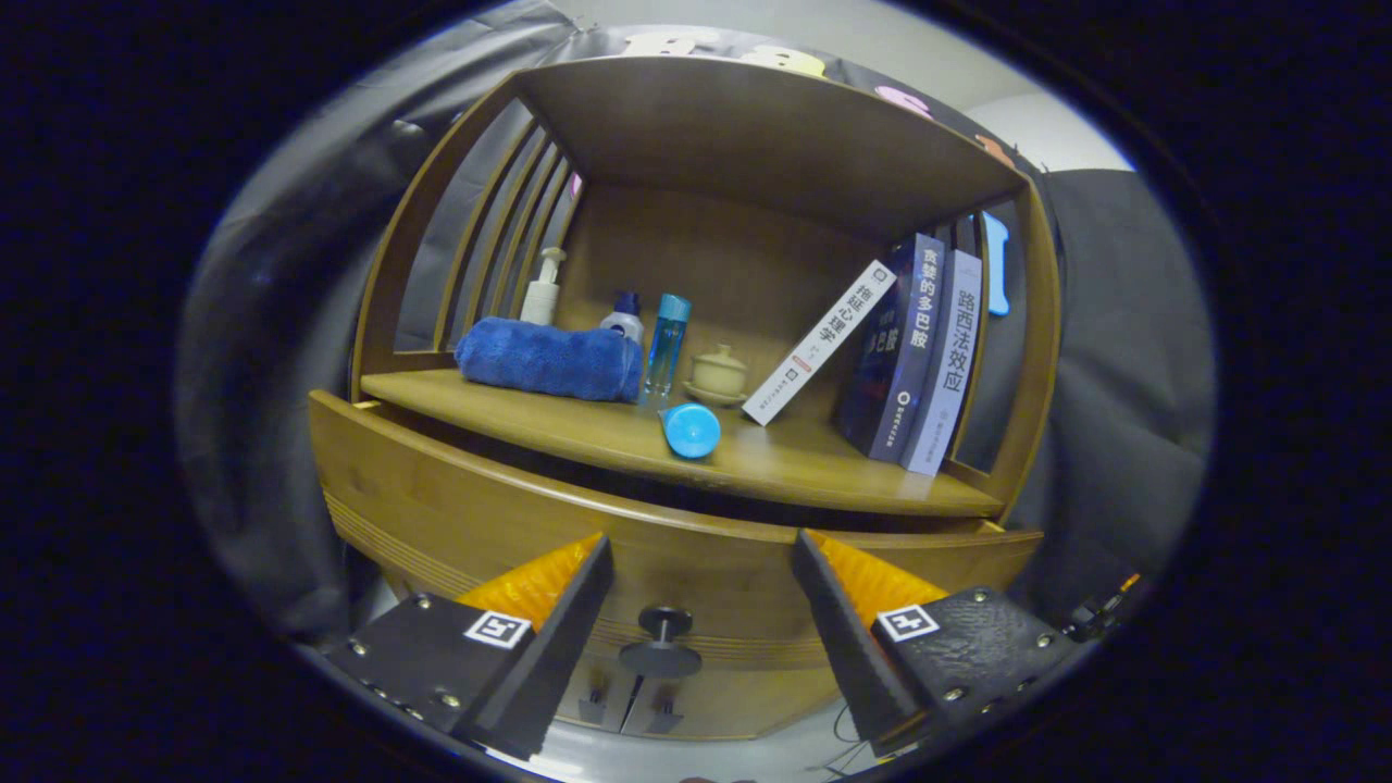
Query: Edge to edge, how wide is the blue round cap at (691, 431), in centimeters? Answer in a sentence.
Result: The blue round cap at (691, 431) has a width of 3.1cm.
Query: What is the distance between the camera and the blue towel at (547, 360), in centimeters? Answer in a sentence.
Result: Looking through the camera, the blue towel at (547, 360) is about 27.1cm away.
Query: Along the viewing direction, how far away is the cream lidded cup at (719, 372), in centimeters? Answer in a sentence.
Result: The cream lidded cup at (719, 372) lies at roughly 41.6cm from the camera.
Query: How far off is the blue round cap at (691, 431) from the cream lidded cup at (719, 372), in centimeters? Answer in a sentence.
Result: The vector from the cream lidded cup at (719, 372) to the blue round cap at (691, 431) has a length of 22.5cm.
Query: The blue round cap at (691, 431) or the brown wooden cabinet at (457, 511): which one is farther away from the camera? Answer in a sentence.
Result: Depth comparison of the blue round cap at (691, 431) and the brown wooden cabinet at (457, 511): the farther is the blue round cap.
